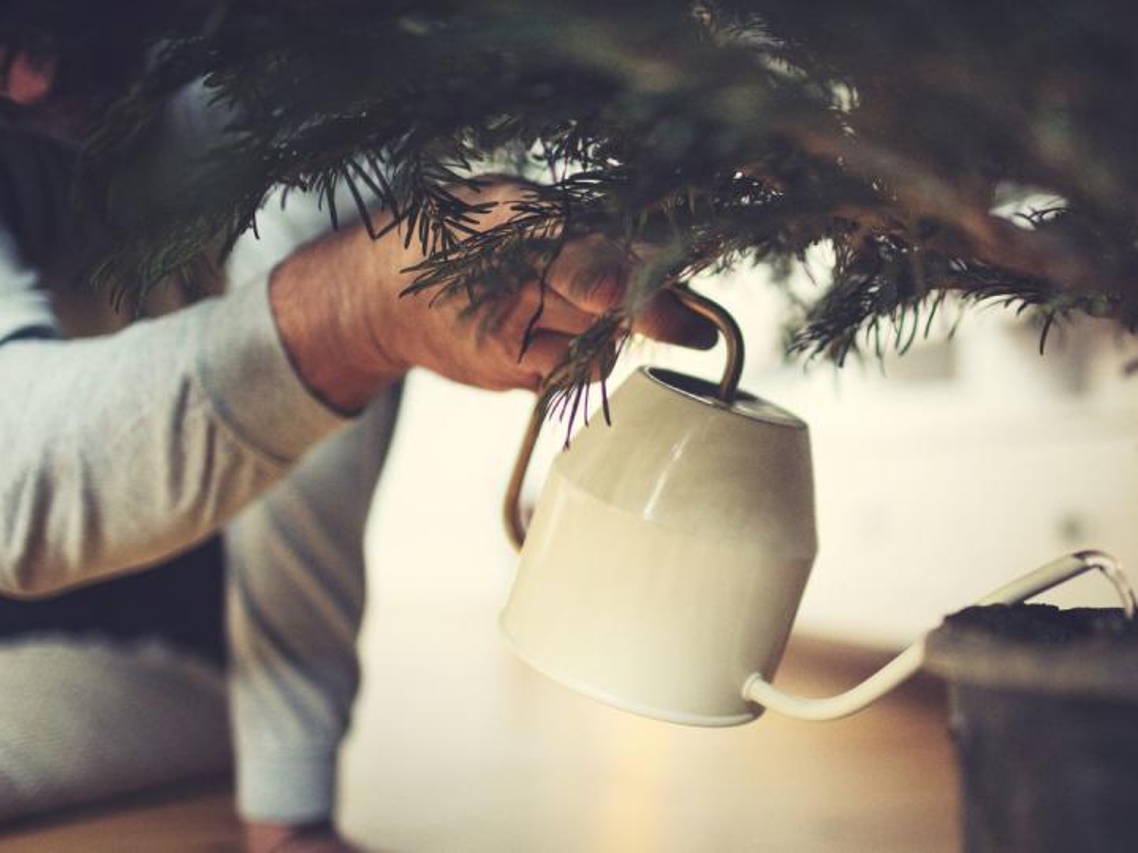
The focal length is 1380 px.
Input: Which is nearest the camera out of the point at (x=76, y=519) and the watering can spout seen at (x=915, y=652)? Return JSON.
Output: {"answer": "watering can spout seen at (x=915, y=652)"}
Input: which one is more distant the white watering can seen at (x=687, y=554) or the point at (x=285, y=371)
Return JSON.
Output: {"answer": "point at (x=285, y=371)"}
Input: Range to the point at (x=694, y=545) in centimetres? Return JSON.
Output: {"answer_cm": 59.0}
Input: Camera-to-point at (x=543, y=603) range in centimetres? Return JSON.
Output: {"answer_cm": 61.2}
